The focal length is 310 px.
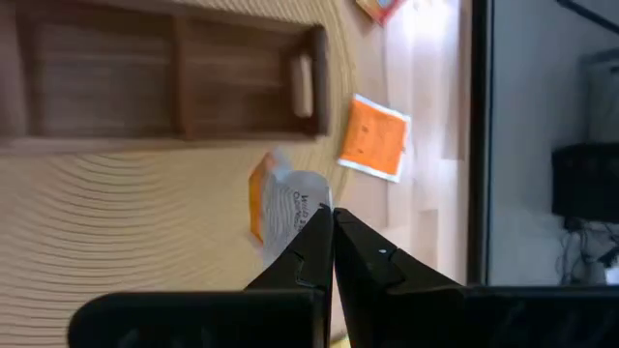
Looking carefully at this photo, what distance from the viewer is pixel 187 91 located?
177 millimetres

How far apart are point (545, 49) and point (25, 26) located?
2680 mm

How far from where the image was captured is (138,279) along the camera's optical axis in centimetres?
20.9

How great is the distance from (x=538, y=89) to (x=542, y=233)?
3.172 feet

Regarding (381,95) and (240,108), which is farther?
(381,95)

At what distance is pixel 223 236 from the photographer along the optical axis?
0.771 ft

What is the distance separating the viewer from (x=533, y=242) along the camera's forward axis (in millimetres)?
2067

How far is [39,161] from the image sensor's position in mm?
179

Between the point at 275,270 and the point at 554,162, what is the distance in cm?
274.9

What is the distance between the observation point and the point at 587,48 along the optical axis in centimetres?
235.9

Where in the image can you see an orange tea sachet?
(256, 200)

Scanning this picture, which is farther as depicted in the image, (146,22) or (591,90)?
(591,90)

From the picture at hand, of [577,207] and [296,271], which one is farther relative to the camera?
[577,207]

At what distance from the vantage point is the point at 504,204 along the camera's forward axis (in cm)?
190.6

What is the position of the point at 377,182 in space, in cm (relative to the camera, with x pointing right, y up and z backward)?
(6.7, -0.9, -30.9)

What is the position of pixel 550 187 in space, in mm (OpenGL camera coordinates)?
(1685, -101, -2170)

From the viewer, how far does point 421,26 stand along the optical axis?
327 millimetres

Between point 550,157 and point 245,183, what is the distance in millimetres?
2579
